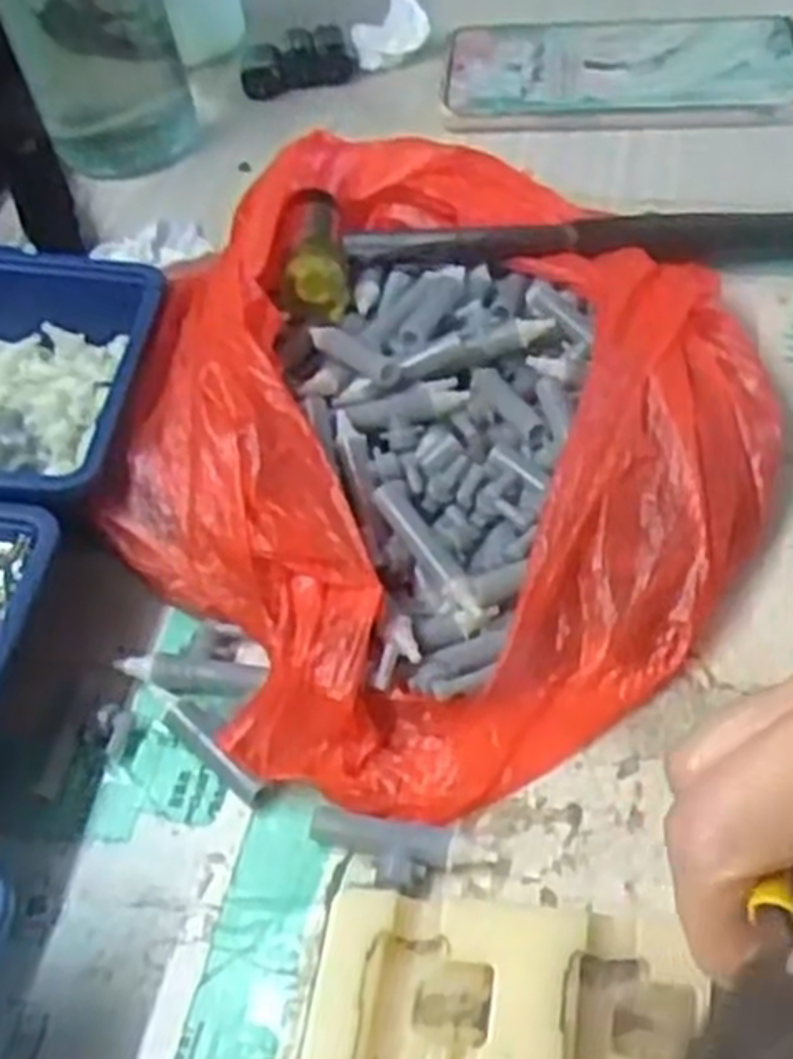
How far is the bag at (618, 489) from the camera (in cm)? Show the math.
Edges: (572, 202), (259, 780)
Real span ~ 21.5 cm
Span in pixels = sqrt((572 - 259)**2 + (780 - 202)**2) = 657 px
Focal length ~ 1160 px
Depth = focal length * real span / span in pixels = 1160 * 21.5 / 657 = 38.0 cm
